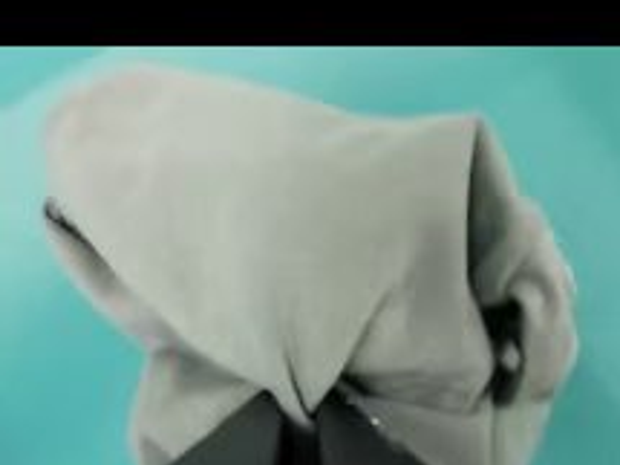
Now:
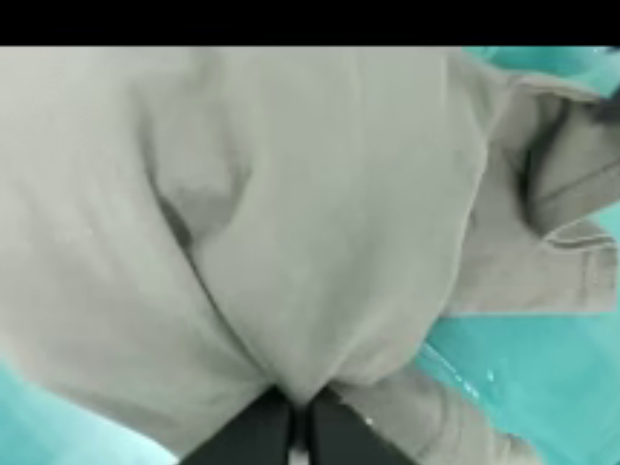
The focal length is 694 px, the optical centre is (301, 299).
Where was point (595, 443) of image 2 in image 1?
out of view
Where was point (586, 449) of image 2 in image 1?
out of view
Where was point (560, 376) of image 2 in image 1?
out of view
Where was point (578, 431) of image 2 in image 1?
out of view
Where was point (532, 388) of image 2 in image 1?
out of view
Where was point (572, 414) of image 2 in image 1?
out of view
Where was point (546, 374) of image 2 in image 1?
out of view
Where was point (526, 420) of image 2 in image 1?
out of view
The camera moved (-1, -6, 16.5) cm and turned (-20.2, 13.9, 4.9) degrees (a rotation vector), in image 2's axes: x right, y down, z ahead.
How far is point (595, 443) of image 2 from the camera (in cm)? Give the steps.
In image 1: out of view, so can't triangulate
Depth by eye ≈ 42.9 cm
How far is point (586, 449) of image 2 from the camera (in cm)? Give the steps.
In image 1: out of view, so can't triangulate
Depth by eye ≈ 42.8 cm
